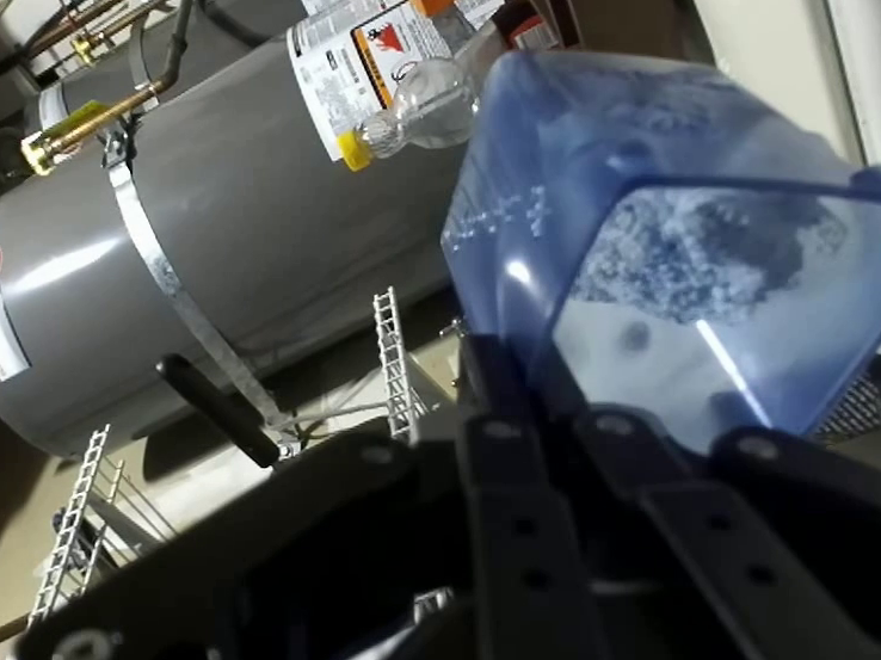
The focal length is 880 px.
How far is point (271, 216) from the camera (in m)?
1.246
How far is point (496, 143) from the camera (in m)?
0.169
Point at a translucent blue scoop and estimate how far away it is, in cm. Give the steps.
Position in the image: (749, 306)
Edge pixels: (470, 143), (864, 363)
Apparent span = √((864 - 470)² + (363 - 143)²) = 451 px
True span ≈ 8.2 cm
Depth = focal length × true span / apparent span = 880 × 8.2 / 451 = 16.0 cm
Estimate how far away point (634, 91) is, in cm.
15.6
